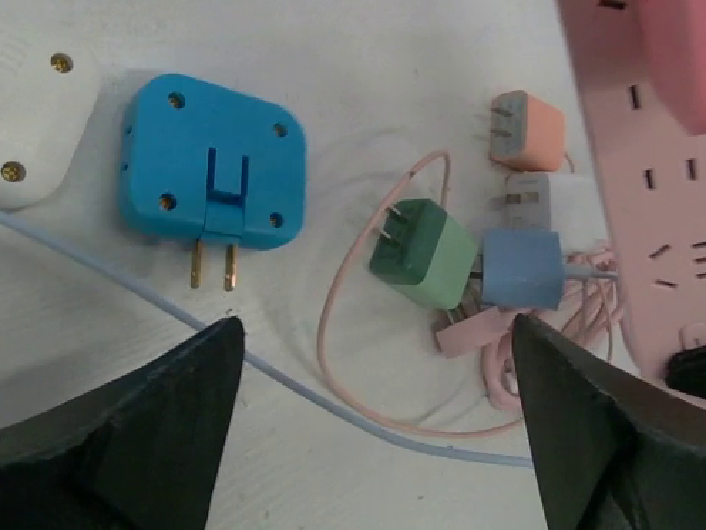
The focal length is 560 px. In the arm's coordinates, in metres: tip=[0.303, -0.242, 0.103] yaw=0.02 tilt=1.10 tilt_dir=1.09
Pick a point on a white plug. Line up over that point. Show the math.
White plug: pixel (23, 84)
Going straight down, the gripper lands at: (220, 305)
Error right in the picture: about -0.070 m
Error up in the picture: about 0.067 m
Picture right, in the arm's axes = (cos(yaw), sin(yaw)) = (cos(0.02), sin(0.02)) = (1.000, 0.020)
Picture up, in the arm's axes = (-sin(yaw), cos(yaw)) = (-0.020, 1.000)
Move = error right * picture right + error up * picture up = -0.070 * (1.000, 0.020) + 0.067 * (-0.020, 1.000) = (-0.071, 0.066) m
Target = tip + move = (0.303, -0.242) + (-0.071, 0.066) = (0.232, -0.176) m
Length of the move = sqrt((-0.071)^2 + 0.066^2) = 0.097 m
Lined up to begin with (within 0.02 m)? 0.097 >= 0.02, so no
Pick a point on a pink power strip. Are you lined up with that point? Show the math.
Pink power strip: pixel (675, 191)
Going straight down, the gripper lands at: (220, 305)
Error right in the picture: about 0.085 m
Error up in the picture: about 0.039 m
Picture right, in the arm's axes = (cos(yaw), sin(yaw)) = (cos(0.02), sin(0.02)) = (1.000, 0.020)
Picture up, in the arm's axes = (-sin(yaw), cos(yaw)) = (-0.020, 1.000)
Move = error right * picture right + error up * picture up = 0.085 * (1.000, 0.020) + 0.039 * (-0.020, 1.000) = (0.084, 0.041) m
Target = tip + move = (0.303, -0.242) + (0.084, 0.041) = (0.387, -0.201) m
Length of the move = sqrt(0.084^2 + 0.041^2) = 0.093 m
Lined up (within 0.02 m)? 0.093 >= 0.02, so no
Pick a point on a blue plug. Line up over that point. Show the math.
Blue plug: pixel (212, 170)
Going straight down, the gripper lands at: (220, 305)
Error right in the picture: about -0.011 m
Error up in the picture: about 0.049 m
Picture right, in the arm's axes = (cos(yaw), sin(yaw)) = (cos(0.02), sin(0.02)) = (1.000, 0.020)
Picture up, in the arm's axes = (-sin(yaw), cos(yaw)) = (-0.020, 1.000)
Move = error right * picture right + error up * picture up = -0.011 * (1.000, 0.020) + 0.049 * (-0.020, 1.000) = (-0.012, 0.049) m
Target = tip + move = (0.303, -0.242) + (-0.012, 0.049) = (0.291, -0.193) m
Length of the move = sqrt((-0.012)^2 + 0.049^2) = 0.050 m
Lined up to begin with (within 0.02 m)? 0.050 >= 0.02, so no
